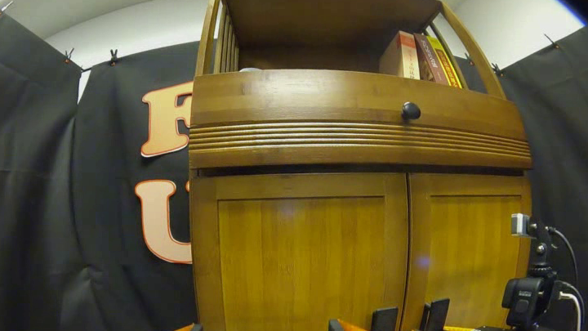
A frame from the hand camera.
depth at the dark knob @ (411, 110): 31.8 centimeters.
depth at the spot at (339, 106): 33.3 centimeters.
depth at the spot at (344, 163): 31.2 centimeters.
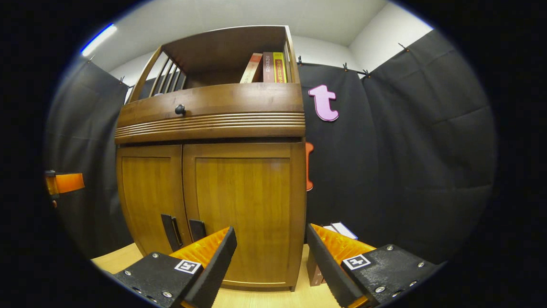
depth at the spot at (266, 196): 32.3 centimeters.
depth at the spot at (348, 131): 88.3 centimeters.
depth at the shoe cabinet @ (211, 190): 31.9 centimeters.
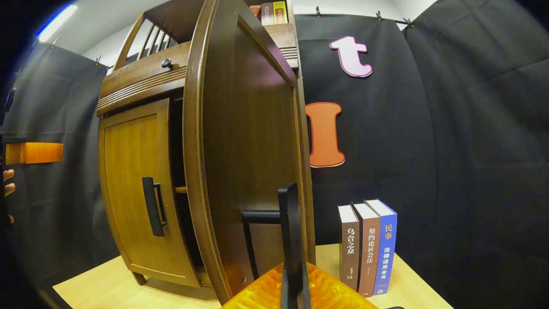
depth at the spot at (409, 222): 76.2 centimeters.
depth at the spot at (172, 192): 40.6 centimeters.
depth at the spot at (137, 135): 42.4 centimeters.
